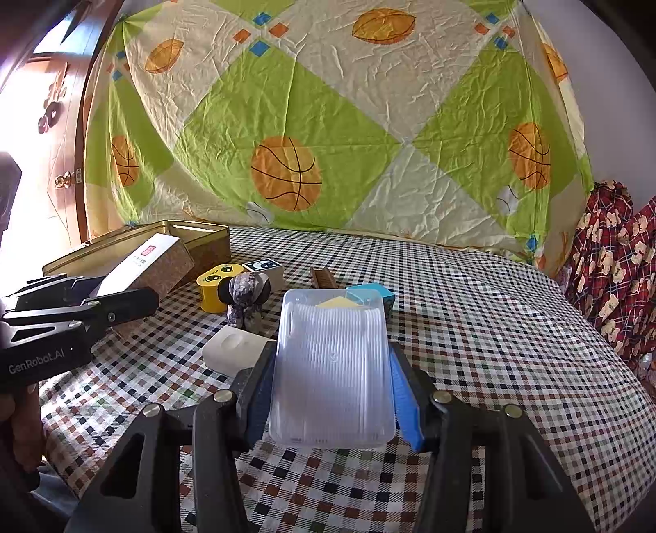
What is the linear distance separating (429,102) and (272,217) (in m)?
0.42

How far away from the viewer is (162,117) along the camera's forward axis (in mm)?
422

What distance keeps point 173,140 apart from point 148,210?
20.7cm

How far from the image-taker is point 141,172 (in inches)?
19.42

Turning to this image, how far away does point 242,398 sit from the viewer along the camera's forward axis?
0.242ft

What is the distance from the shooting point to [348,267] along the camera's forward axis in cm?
37.0

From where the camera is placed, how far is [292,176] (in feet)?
1.55

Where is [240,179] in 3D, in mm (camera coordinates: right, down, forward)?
(-195, -220, 485)

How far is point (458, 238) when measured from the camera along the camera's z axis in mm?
481

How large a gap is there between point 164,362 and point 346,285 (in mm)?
223

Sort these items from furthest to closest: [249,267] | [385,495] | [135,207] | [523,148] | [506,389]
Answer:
[135,207] → [523,148] → [249,267] → [506,389] → [385,495]

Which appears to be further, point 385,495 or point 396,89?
point 396,89

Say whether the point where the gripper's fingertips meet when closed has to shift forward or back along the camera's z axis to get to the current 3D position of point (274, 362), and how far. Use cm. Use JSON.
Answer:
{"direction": "back", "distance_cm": 2.4}

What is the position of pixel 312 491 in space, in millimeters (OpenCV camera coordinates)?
(-10, 105, 94)

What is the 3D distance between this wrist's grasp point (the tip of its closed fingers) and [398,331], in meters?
0.12

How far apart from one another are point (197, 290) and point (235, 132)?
368 millimetres

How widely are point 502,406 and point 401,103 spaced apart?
1.665 ft

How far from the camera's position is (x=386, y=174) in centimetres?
45.2

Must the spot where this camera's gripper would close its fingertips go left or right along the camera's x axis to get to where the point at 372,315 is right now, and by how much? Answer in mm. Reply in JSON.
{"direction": "right", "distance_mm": 19}

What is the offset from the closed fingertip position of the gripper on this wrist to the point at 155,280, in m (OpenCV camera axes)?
(-0.113, -0.038, 0.003)

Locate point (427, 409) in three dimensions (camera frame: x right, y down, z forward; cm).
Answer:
(3.1, 4.1, 6.9)

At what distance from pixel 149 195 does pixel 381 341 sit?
0.71 m

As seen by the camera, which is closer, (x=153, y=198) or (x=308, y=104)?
(x=308, y=104)

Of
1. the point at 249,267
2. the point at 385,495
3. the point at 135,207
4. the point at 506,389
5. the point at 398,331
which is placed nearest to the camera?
the point at 385,495

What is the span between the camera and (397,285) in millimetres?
324

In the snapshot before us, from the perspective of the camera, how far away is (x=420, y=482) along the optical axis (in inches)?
3.78

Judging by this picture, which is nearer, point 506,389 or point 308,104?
point 506,389
